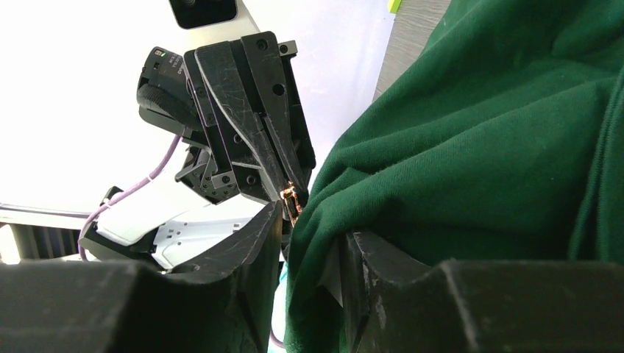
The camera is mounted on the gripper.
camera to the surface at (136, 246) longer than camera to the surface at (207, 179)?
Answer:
yep
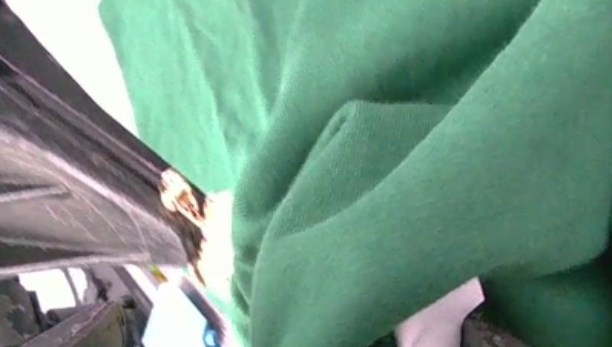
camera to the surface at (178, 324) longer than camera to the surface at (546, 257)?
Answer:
yep
